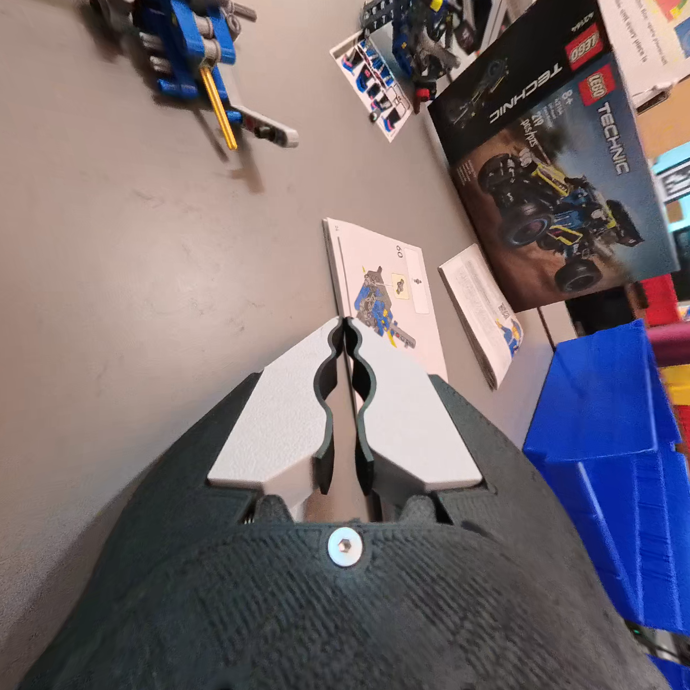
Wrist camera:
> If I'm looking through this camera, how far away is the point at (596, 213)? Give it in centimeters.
Roughly 27.4 centimeters from the viewpoint.
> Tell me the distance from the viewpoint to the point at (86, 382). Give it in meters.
Approximately 0.099 meters.
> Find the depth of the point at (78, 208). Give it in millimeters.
I'd say 107 millimeters.
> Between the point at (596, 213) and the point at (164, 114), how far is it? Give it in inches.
Straight line: 13.8 inches.
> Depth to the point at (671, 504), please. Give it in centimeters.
Roughly 37.2 centimeters from the viewpoint.
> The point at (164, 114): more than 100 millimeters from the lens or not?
yes
